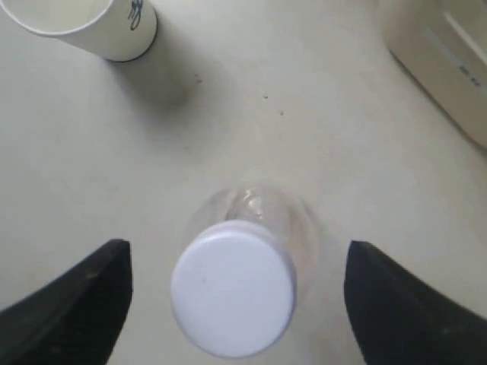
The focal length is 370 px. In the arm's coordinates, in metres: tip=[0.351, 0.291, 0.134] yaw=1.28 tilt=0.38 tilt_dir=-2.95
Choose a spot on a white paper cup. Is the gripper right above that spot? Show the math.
White paper cup: pixel (116, 30)
Where the gripper would land: (240, 265)
Offset right in the image ≈ -0.092 m
Offset up in the image ≈ 0.108 m
Image right, in the arm's axes = (cos(yaw), sin(yaw)) = (cos(1.28), sin(1.28)) = (0.287, 0.958)
Image up, in the arm's axes = (-sin(yaw), cos(yaw)) = (-0.958, 0.287)
Move = offset right · image right + offset up · image up = -0.092 · (0.287, 0.958) + 0.108 · (-0.958, 0.287) = (-0.130, -0.057) m
Goal = tip + move = (0.351, 0.291) + (-0.130, -0.057) = (0.221, 0.234) m
Length of the move = √((-0.130)² + (-0.057)²) = 0.142 m
Lined up (within 0.02 m)? 0.142 ≥ 0.02, so no
